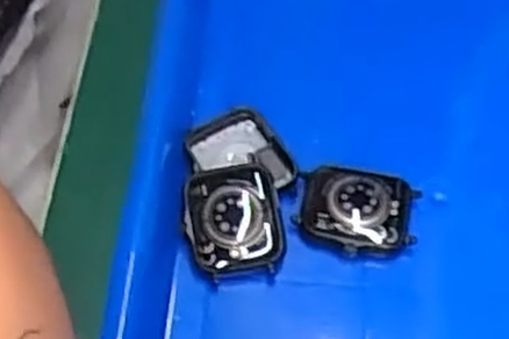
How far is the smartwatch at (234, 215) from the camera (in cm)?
33.0
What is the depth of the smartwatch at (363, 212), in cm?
34.0
